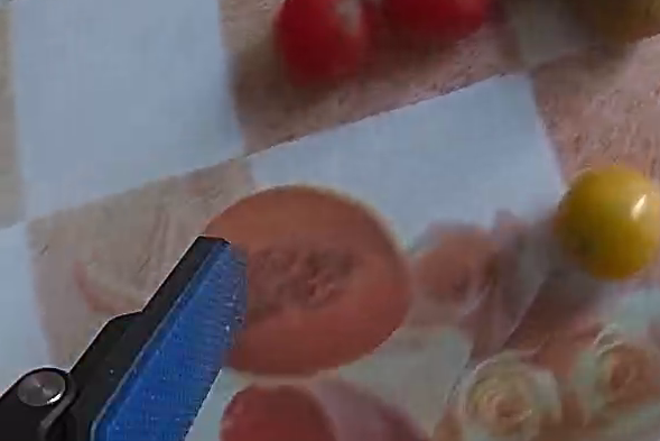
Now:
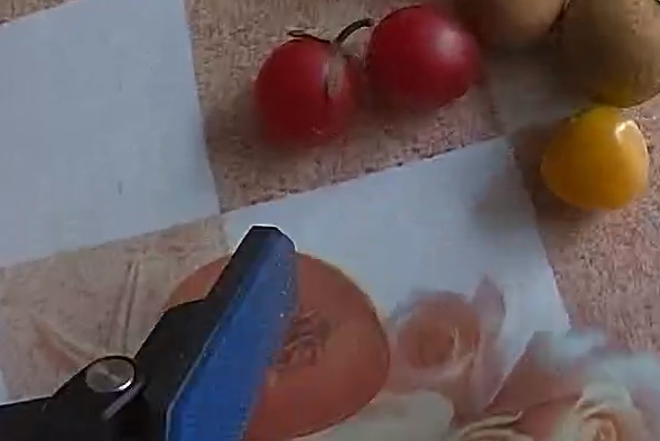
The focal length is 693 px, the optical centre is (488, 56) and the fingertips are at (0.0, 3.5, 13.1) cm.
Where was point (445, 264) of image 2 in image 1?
[463, 196]
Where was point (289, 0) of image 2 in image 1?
out of view
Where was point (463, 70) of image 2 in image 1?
[477, 5]
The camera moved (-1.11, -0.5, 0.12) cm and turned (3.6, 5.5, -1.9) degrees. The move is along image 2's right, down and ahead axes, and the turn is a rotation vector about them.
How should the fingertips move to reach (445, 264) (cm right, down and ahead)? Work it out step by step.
Same point in image 1: (463, 196)
Lens distortion: small
Corrected for the turn = (463, 196) rotated by (-3.6, -5.5, 1.9) degrees = (390, 241)
Shift in x = 390 - 445 = -55 px
Pixels from centre = 390 - 488 = -98 px
Depth = (focal length * move right - pixels from centre * move ahead) / shift = (693 * (-1.11) - (-98) * 0.12) / (-55) = (-769.23 - (-11.76)) / (-55) = -757.47 / (-55) = 13.8 cm
Right of the camera ~ -0.9 cm
Down from the camera ~ 4.3 cm
From the fingertips = (right, down, depth) - fingertips = (-0.9, 4.3, 13.8) - (0.0, 3.5, 13.1) = (-0.9, 0.8, 0.7) cm
If I closed now, would that point be between the fingertips? maybe
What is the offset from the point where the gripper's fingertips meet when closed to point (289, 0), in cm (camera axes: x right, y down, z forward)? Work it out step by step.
Same point in image 1: out of view, so can't triangulate
Depth ~ 16.1 cm
Right of the camera ~ -4.8 cm
Down from the camera ~ -1.3 cm
From the fingertips = (right, down, depth) - fingertips = (-4.8, -1.3, 16.1) - (0.0, 3.5, 13.1) = (-4.8, -4.8, 3.0) cm
If I closed now, would that point be between the fingertips? no
